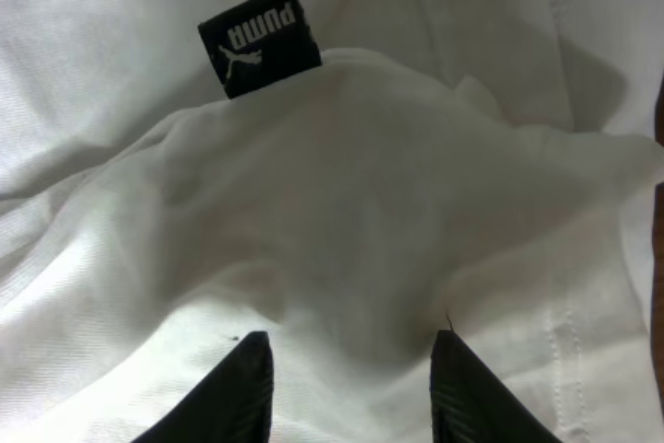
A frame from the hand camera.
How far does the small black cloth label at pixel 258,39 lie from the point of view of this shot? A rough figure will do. Around 9 cm.
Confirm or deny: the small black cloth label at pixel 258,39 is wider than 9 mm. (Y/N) Y
